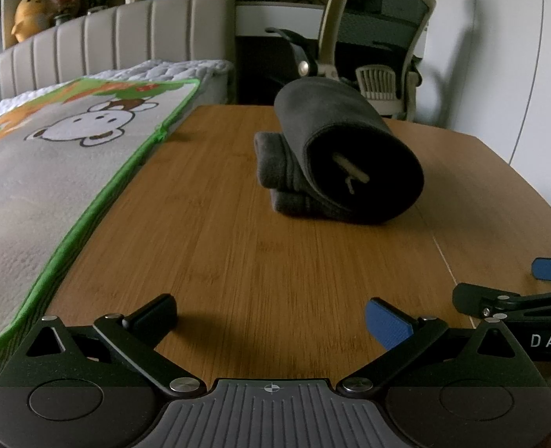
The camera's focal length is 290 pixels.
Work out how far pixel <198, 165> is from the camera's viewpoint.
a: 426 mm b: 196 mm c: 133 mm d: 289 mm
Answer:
d
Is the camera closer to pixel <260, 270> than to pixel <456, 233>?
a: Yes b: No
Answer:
a
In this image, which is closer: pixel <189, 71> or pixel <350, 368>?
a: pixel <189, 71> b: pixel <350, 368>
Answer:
b
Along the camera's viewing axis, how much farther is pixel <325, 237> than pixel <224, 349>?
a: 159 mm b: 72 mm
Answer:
b
